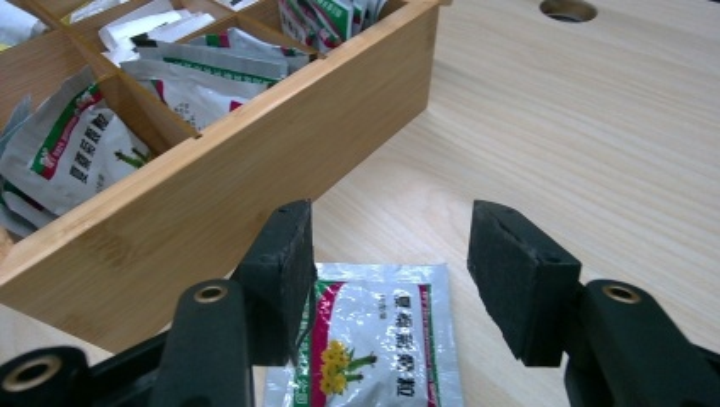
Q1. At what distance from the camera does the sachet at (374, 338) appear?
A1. 0.158 meters

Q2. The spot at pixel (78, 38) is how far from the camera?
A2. 0.196 meters

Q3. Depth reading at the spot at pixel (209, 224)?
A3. 0.161 meters

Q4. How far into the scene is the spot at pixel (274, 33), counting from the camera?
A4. 0.187 meters

